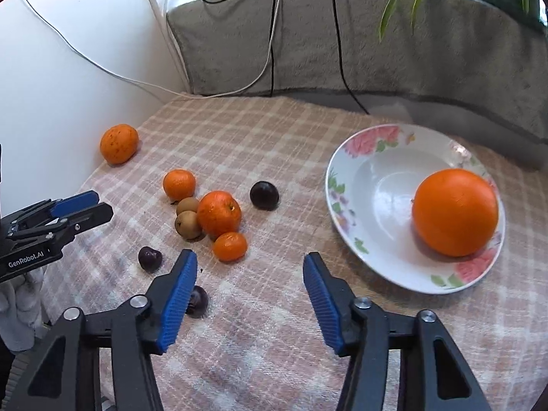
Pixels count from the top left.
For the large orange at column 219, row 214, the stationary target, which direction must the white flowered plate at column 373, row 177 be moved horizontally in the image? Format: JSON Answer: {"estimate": "left"}
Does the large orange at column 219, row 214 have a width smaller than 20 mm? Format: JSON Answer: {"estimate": false}
